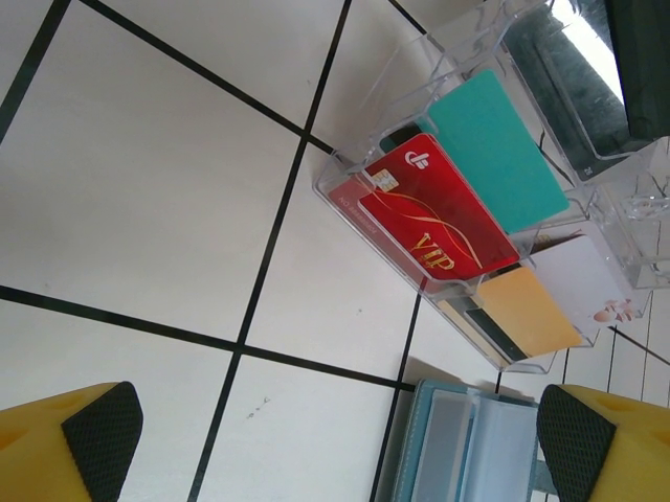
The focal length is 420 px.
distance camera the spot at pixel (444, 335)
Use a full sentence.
From the lens, the spot at pixel (444, 335) is about 251 mm away.
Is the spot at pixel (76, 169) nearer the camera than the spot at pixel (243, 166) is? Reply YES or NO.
YES
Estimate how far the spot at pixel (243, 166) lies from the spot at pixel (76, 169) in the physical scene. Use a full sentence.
The real-world distance between the spot at pixel (76, 169) and the spot at pixel (243, 166) is approximately 61 mm.
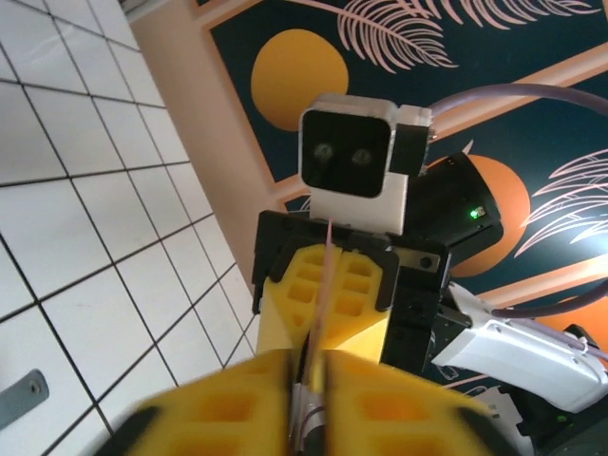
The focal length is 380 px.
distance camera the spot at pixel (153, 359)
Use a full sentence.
From the lens, the spot at pixel (153, 359) is about 406 mm away.
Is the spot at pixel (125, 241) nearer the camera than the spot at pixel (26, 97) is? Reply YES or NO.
NO
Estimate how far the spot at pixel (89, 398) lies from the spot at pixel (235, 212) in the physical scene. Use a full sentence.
The real-world distance between the spot at pixel (235, 212) and the spot at pixel (89, 398) is approximately 468 mm.
